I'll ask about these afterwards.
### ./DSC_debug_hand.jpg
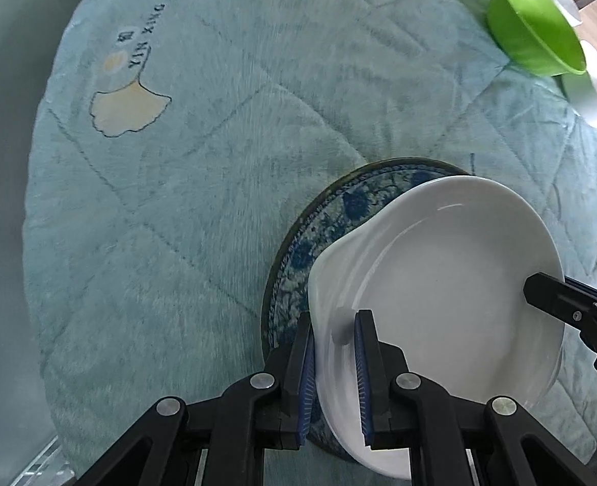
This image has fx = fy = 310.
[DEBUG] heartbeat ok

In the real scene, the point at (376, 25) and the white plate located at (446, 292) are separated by 187 mm, point to point.
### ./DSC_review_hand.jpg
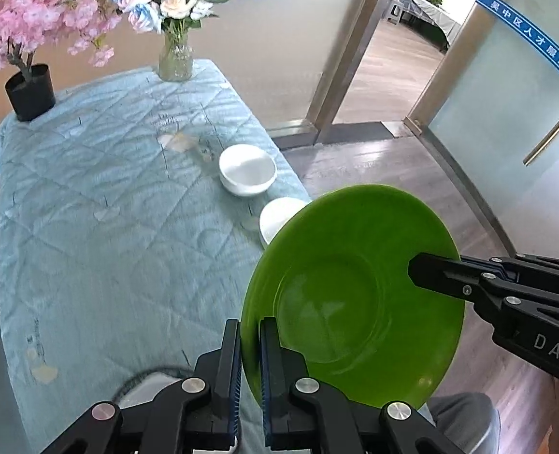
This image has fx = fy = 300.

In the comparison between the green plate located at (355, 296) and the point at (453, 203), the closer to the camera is the green plate located at (355, 296).
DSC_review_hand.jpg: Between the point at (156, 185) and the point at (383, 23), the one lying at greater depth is the point at (383, 23).
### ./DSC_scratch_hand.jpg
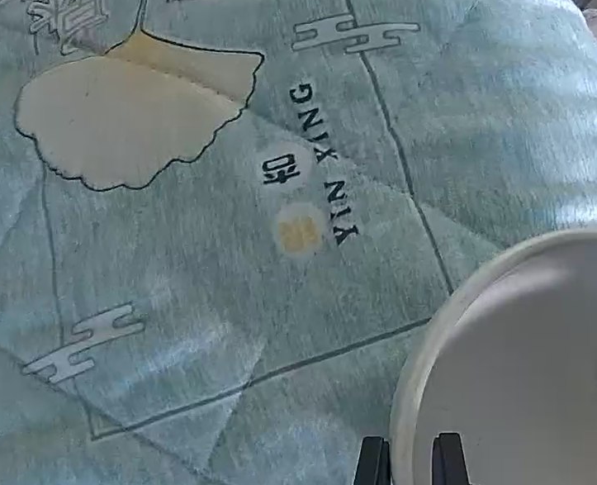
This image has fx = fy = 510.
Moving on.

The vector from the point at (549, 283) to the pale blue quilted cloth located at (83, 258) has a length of 122 mm.
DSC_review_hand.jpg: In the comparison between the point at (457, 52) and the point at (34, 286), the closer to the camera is the point at (34, 286).
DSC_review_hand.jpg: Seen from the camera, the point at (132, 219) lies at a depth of 456 mm.
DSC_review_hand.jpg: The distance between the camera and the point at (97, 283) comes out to 385 mm.
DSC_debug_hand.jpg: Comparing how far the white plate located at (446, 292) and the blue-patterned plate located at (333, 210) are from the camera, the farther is the blue-patterned plate.
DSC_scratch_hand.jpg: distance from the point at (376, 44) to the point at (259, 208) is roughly 62 mm
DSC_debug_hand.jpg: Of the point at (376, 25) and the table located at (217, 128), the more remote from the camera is the point at (376, 25).
